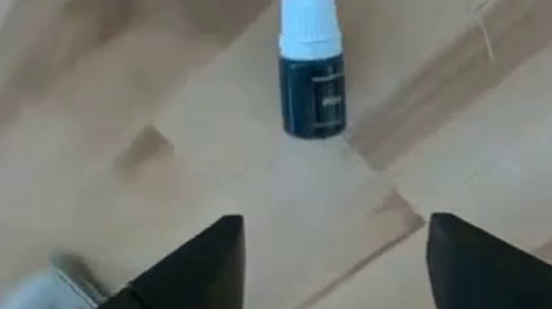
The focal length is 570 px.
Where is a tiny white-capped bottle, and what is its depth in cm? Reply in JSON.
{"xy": [311, 63], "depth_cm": 15.4}
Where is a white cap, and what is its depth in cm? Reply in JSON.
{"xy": [308, 26], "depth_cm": 15.2}
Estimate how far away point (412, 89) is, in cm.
17.2
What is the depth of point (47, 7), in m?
0.173
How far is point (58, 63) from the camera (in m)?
0.180
